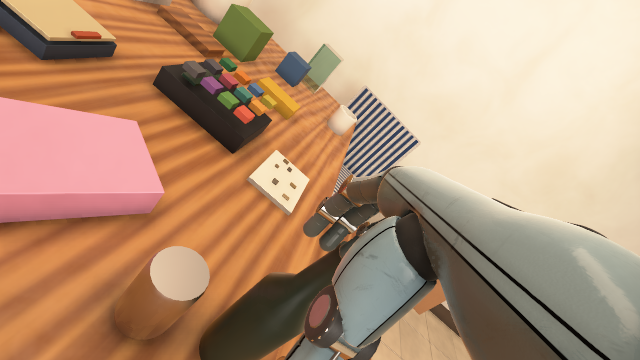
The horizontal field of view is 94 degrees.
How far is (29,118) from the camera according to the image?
1.136 ft

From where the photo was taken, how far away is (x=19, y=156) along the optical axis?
12.29 inches

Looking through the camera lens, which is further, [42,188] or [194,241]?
[194,241]

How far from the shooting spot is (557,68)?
1625 millimetres

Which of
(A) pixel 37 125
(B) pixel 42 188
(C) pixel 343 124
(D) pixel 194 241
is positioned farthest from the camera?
(C) pixel 343 124

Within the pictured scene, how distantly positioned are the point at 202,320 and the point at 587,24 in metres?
2.137

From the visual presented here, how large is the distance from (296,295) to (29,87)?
48.7cm

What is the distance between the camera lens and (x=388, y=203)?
0.424ft

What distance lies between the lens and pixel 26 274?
0.965 feet

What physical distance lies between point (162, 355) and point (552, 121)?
2.145 meters

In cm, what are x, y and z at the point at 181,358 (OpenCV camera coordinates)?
(-15.7, 20.2, 33.7)

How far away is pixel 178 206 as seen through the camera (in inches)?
18.54

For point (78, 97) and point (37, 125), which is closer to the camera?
point (37, 125)

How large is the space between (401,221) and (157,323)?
301mm

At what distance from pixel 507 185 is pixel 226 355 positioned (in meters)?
2.090

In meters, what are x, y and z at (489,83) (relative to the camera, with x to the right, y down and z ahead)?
(0.978, -0.557, 1.717)

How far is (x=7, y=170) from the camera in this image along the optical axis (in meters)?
0.296

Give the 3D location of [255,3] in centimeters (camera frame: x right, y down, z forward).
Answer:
(-38.6, -105.6, 178.0)

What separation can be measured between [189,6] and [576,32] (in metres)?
1.869

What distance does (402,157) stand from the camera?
63.71 inches

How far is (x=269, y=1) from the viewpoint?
1761 mm

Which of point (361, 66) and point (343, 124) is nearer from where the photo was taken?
point (343, 124)

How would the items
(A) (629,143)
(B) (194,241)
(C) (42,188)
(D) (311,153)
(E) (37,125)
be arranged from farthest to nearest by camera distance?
1. (A) (629,143)
2. (D) (311,153)
3. (B) (194,241)
4. (E) (37,125)
5. (C) (42,188)
